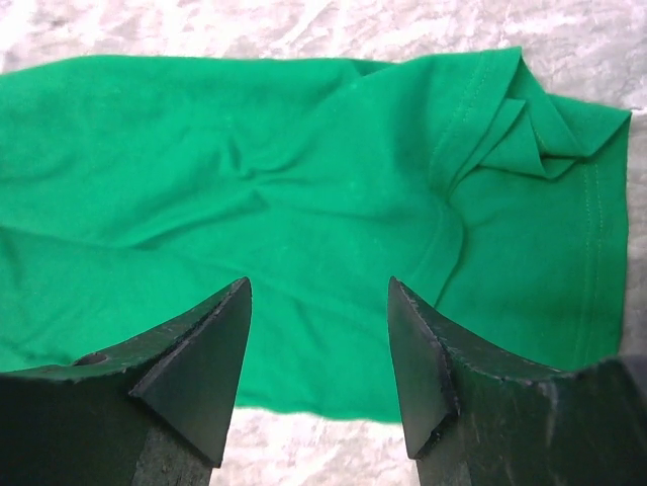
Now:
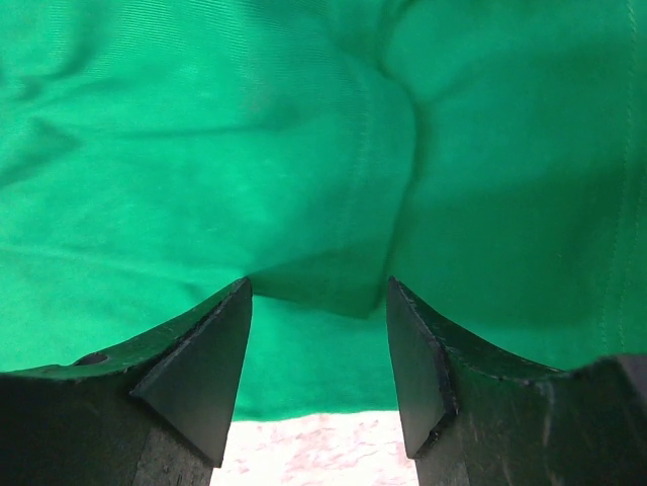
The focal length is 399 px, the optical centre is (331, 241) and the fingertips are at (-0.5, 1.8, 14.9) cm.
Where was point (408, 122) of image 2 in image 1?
[459, 234]
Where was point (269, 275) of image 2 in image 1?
[356, 308]
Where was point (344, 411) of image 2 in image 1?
[382, 420]
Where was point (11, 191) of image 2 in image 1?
[216, 226]
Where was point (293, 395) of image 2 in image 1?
[348, 401]
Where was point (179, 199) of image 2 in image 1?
[315, 251]
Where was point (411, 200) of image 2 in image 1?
[452, 282]
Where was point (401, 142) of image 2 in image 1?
[454, 244]
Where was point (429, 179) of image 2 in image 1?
[464, 271]
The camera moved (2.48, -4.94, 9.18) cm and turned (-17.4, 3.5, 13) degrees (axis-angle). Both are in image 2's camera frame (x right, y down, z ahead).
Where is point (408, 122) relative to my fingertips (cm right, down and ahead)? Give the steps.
Match in image 1: (459, 234)
Lens distortion: small
With the camera's turn undone = (459, 234) rotated by (17.4, -3.5, -13) degrees = (421, 82)
Shift in y = 82 - 122 = -40 px
Pixels from centre = 82 - 241 = -159 px
Depth = (focal length * move down - pixels from centre * move ahead) / shift = (399 * (-4.94) - (-159) * 9.18) / (-40) = (-1971.06 - (-1459.62)) / (-40) = -511.44 / (-40) = 12.8 cm
Right of the camera = (x - centre x) * depth / focal length = (408 - 331) * 12.8 / 399 = 2.5 cm
Down from the camera = (y - centre y) * depth / focal length = (122 - 241) * 12.8 / 399 = -3.8 cm
From the fingertips = (right, down, depth) - fingertips = (2.5, -3.8, 12.8) - (-0.5, 1.8, 14.9) = (3.0, -5.6, -2.1) cm
Between the fingers? no
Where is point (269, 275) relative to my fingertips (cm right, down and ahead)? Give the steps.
Match in image 1: (356, 308)
Lens distortion: small
With the camera's turn undone = (356, 308) rotated by (17.4, -3.5, -13) degrees = (332, 182)
Shift in y = 182 - 275 = -93 px
Pixels from centre = 182 - 241 = -59 px
Depth = (focal length * move down - pixels from centre * move ahead) / shift = (399 * (-4.94) - (-59) * 9.18) / (-93) = (-1971.06 - (-541.62)) / (-93) = -1429.44 / (-93) = 15.4 cm
Right of the camera = (x - centre x) * depth / focal length = (269 - 331) * 15.4 / 399 = -2.4 cm
Down from the camera = (y - centre y) * depth / focal length = (275 - 241) * 15.4 / 399 = 1.3 cm
From the fingertips = (right, down, depth) - fingertips = (-2.4, 1.3, 15.4) - (-0.5, 1.8, 14.9) = (-1.9, -0.5, 0.5) cm
Between the fingers? maybe
